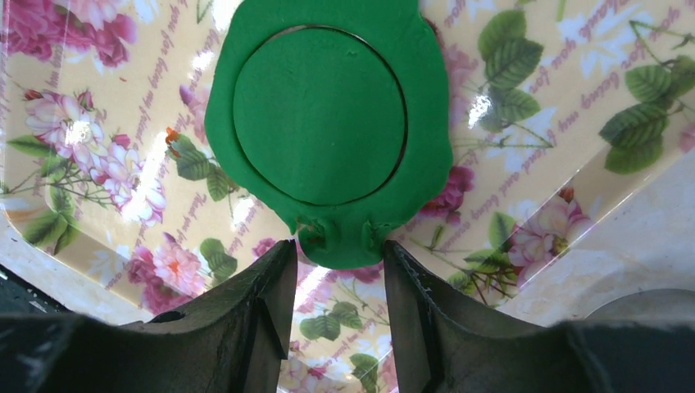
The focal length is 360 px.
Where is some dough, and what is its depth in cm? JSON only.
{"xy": [435, 98], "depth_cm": 11.8}
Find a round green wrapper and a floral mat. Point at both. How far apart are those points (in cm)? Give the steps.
Round green wrapper: pixel (320, 115), depth ≈ 12.5 cm
Floral mat: pixel (557, 98), depth ≈ 11.4 cm
Offset in the image plane ≈ 7.8 cm
Depth offset = 12.5 - 11.4 = 1.1 cm
Straight-line distance = √(offset in the image plane² + depth offset²) = √(7.8² + 1.1²) = 7.9 cm
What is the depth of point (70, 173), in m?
0.17
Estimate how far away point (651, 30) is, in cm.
10.2
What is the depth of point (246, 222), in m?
0.16
